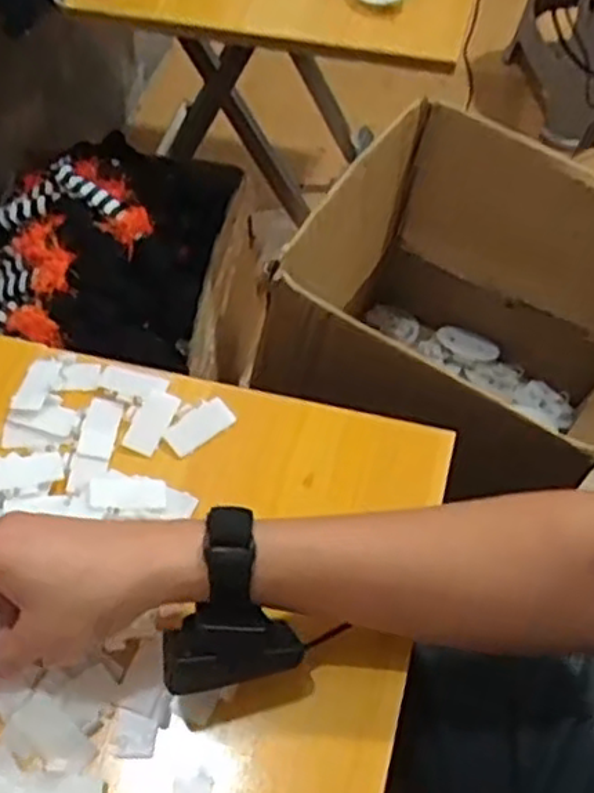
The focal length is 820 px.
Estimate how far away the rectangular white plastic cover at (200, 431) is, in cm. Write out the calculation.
Opposite edges: (167, 446), (226, 404)
Real size ≈ 4.9 cm
Size in pixels = √((226 - 167)² + (446 - 404)²) = 72 px
Distance = focal length × real size / size in pixels = 820 × 4.9 / 72 = 55.8 cm
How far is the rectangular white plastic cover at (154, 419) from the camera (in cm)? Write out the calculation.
Opposite edges: (164, 390), (135, 453)
Real size ≈ 4.7 cm
Size in pixels = √((164 - 135)² + (453 - 390)²) = 69 px
Distance = focal length × real size / size in pixels = 820 × 4.7 / 69 = 55.9 cm
